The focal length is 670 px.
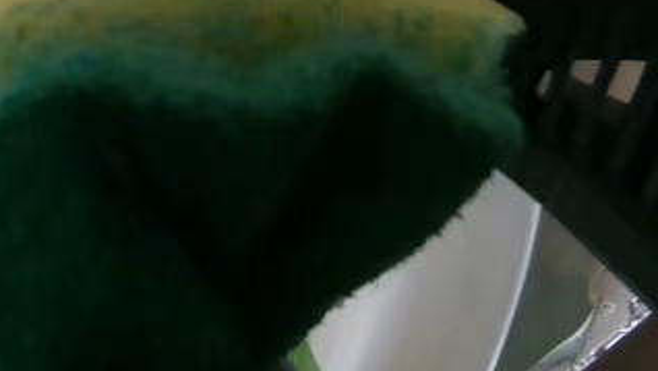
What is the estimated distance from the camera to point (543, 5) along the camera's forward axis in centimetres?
8.7

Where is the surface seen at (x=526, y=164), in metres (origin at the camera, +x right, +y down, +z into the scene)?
(0.027, -0.003, 0.100)

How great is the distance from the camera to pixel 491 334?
157 millimetres

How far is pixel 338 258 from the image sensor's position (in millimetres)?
71

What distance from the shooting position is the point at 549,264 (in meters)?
0.176

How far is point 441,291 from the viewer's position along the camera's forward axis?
0.478ft

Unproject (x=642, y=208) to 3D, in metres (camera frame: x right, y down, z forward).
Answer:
(0.039, 0.002, 0.093)

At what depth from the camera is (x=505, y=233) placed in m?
0.147

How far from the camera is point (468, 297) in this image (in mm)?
150

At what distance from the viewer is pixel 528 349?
0.187 metres

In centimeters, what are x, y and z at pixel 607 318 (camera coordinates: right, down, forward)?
(7.7, 3.6, 20.9)

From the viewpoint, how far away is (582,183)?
0.309ft
